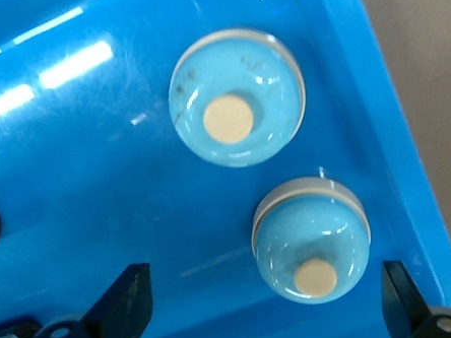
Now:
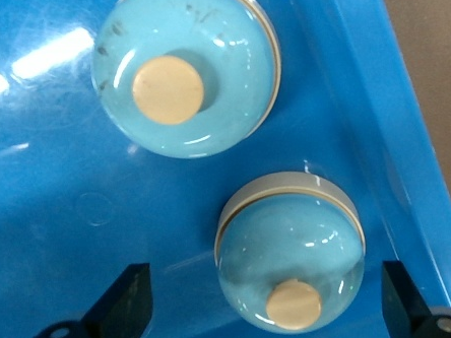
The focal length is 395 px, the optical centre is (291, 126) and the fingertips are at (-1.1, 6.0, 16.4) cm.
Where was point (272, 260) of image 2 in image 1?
[299, 244]
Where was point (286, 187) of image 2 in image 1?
[308, 189]
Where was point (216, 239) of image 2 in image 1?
[253, 230]
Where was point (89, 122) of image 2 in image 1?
[156, 137]
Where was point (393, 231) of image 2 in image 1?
[392, 223]
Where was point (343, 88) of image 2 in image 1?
[349, 106]
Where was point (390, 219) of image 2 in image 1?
[389, 214]
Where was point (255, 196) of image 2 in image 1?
[283, 196]
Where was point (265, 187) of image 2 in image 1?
[291, 189]
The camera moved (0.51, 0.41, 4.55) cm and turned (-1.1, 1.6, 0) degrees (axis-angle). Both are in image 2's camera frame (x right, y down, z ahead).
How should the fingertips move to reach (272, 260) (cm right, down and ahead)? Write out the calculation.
Match in image 1: (299, 244)
Lens distortion: small
Without the rotation = (299, 244) rotated by (1.1, -1.6, 0) degrees = (288, 236)
Disparity in y = 236 − 260 = -24 px
Pixels from centre = 236 − 126 = 110 px
Depth = (focal length × move down − pixels from centre × move ahead) ÷ disparity = (395 × 0.41 − 110 × 4.55) ÷ (-24) = (161.95 − 500.5) ÷ (-24) = -338.55 ÷ (-24) = 14.1 cm
Right of the camera = (x − centre x) × depth ÷ focal length = (272 − 291) × 14.1 ÷ 395 = -0.7 cm
Down from the camera = (y − centre y) × depth ÷ focal length = (260 − 126) × 14.1 ÷ 395 = 4.8 cm
Offset = (right, down, depth) − fingertips = (-0.7, 4.8, 14.1) − (-1.1, 6.0, 16.4) = (0.4, -1.2, -2.3) cm
If I closed now, would that point be between the fingertips? maybe
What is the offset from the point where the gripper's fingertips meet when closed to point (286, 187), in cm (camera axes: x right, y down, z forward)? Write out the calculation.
Match in image 1: (308, 189)
Lens distortion: small, but the shift is too small to rely on once the turn is undone
Estimated depth ≈ 15.4 cm
Right of the camera = (x − centre x) × depth ÷ focal length = (286 − 291) × 15.4 ÷ 395 = -0.2 cm
Down from the camera = (y − centre y) × depth ÷ focal length = (187 − 126) × 15.4 ÷ 395 = 2.4 cm
Offset = (right, down, depth) − fingertips = (-0.2, 2.4, 15.4) − (-1.1, 6.0, 16.4) = (0.9, -3.6, -1.0) cm
If I closed now, would that point be between the fingertips? no
